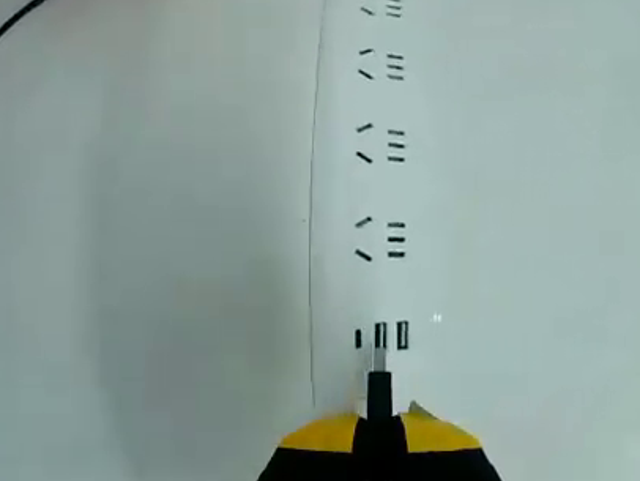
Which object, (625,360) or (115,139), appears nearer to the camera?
(115,139)

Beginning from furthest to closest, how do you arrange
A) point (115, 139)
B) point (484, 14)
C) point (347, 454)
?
point (484, 14), point (115, 139), point (347, 454)

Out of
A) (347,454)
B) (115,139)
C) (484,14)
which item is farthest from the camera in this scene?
(484,14)

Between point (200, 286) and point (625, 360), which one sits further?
point (625, 360)

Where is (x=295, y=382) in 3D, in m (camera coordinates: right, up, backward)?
(-0.012, -0.059, -0.132)

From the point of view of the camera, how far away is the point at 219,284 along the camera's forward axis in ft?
0.427

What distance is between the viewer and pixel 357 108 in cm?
13.8

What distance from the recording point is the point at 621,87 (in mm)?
165

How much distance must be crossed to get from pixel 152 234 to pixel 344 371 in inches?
3.91

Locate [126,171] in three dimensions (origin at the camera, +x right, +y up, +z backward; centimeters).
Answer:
(-8.6, 3.0, -12.7)

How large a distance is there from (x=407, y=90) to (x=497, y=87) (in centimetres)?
5.5

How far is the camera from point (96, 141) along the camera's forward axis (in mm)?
126

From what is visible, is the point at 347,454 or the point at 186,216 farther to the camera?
the point at 186,216

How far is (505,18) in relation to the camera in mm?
152

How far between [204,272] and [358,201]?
70 millimetres

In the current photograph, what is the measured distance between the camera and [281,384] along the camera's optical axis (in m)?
0.131

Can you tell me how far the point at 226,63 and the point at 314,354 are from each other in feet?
0.437

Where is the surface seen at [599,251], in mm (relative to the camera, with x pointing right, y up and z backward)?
(172, -6, -154)

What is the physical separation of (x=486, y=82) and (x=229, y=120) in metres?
0.130

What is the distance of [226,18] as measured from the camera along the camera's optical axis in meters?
0.134

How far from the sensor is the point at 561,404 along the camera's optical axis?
14.8cm

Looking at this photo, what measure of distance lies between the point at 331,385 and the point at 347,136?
106 mm

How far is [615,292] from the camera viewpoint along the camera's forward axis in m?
0.155
